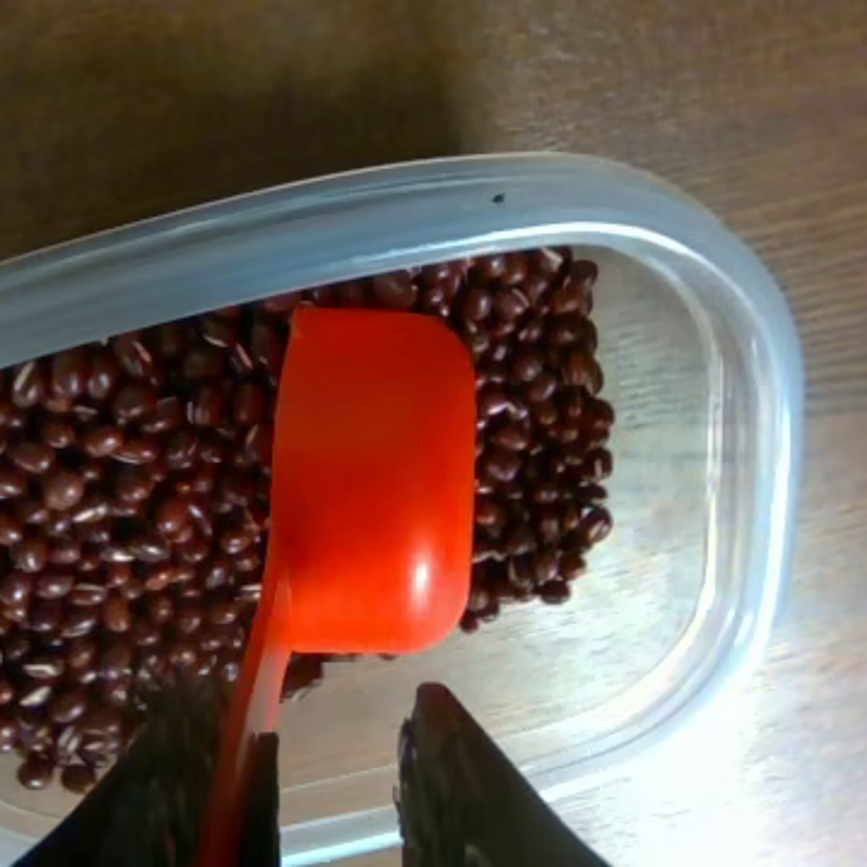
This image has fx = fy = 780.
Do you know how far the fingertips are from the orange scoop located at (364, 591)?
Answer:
Roughly 2 cm.
